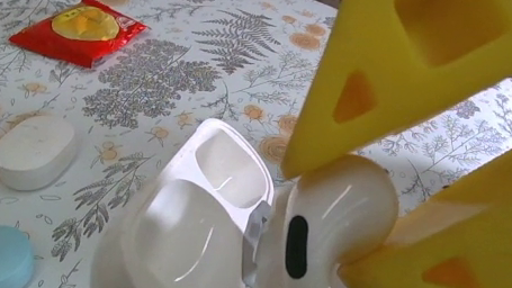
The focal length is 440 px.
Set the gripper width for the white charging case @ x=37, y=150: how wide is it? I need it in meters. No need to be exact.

That'd be about 0.06 m.

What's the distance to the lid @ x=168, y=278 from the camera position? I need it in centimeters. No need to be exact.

The camera is 5 cm from the lid @ x=168, y=278.

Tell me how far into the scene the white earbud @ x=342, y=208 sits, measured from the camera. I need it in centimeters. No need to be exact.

Its depth is about 6 cm.

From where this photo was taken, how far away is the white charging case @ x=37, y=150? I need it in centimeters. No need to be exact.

About 30 cm from the camera.

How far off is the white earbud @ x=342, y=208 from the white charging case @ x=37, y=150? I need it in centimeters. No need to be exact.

Roughly 30 cm.

